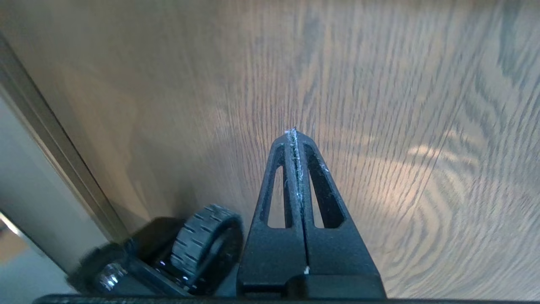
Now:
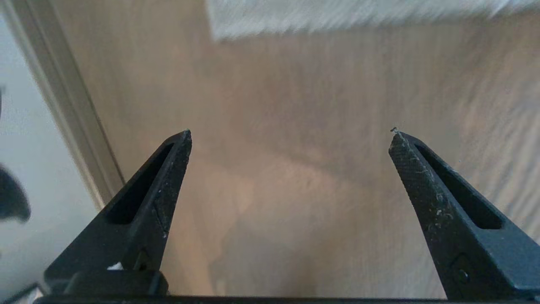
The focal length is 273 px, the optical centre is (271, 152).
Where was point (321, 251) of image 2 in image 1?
[183, 145]
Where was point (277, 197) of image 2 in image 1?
[149, 107]
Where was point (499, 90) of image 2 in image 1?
[227, 30]
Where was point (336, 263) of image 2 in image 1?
[192, 153]
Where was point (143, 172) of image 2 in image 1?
on the gripper
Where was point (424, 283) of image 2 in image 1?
[233, 159]
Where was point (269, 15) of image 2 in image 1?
out of view
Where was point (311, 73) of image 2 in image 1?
[141, 11]
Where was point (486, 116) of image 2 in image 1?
[226, 46]
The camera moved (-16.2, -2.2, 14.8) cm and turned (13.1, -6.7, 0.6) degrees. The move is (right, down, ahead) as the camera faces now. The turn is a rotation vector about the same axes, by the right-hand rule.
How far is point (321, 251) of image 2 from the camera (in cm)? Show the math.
Same point in image 1: (183, 145)
Lens distortion: small
Without the rotation = (183, 145) rotated by (-13.1, 6.7, -0.6) degrees = (216, 208)
Shift in x = 216 - 321 = -105 px
Pixels from centre = 216 - 271 = -55 px
Depth = (focal length * move right - pixels from centre * move ahead) / shift = (273 * (-16.2) - (-55) * 14.8) / (-105) = (-4422.6 - (-814)) / (-105) = -3608.6 / (-105) = 34.4 cm
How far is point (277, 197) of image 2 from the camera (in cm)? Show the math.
Same point in image 1: (149, 107)
Lens distortion: small
Without the rotation = (149, 107) rotated by (-13.1, 6.7, -0.6) degrees = (187, 172)
Shift in x = 187 - 277 = -90 px
Pixels from centre = 187 - 271 = -84 px
Depth = (focal length * move right - pixels from centre * move ahead) / shift = (273 * (-16.2) - (-84) * 14.8) / (-90) = (-4422.6 - (-1243.2)) / (-90) = -3179.4 / (-90) = 35.3 cm
